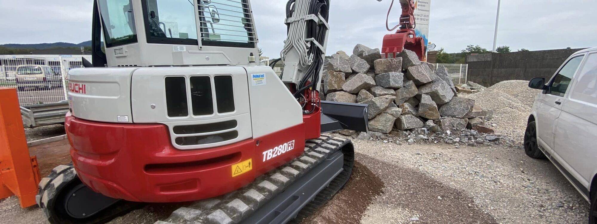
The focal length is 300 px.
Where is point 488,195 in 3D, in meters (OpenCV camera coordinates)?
(2.37, 1.04, 3.75)

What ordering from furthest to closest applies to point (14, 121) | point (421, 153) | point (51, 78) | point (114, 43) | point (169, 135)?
point (51, 78), point (421, 153), point (14, 121), point (114, 43), point (169, 135)

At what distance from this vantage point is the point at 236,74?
2.19 m

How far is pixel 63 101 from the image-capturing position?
273 inches

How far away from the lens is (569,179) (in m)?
3.38

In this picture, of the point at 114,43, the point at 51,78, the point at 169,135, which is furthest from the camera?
the point at 51,78

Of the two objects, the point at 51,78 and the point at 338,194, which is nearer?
the point at 338,194

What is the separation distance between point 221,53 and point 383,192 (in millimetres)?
2614

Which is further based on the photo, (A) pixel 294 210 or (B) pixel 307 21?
(B) pixel 307 21

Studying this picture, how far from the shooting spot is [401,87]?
7.23m

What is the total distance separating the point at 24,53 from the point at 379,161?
20.0 metres

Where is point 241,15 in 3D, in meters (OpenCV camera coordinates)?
(-0.54, -0.92, 2.86)

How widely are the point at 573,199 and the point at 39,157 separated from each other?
279 inches

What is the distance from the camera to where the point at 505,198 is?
12.1 feet

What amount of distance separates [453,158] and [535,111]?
1413 millimetres

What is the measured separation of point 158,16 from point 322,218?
231 cm

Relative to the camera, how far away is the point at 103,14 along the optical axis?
101 inches

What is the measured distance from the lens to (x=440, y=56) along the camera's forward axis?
27.6 metres

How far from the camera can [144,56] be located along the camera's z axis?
2.24m

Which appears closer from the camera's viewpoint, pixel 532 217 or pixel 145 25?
pixel 145 25

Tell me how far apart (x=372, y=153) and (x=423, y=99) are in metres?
2.48

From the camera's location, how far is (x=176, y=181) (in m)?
2.04

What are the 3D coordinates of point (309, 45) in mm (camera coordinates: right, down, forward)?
(122, -767, 3471)
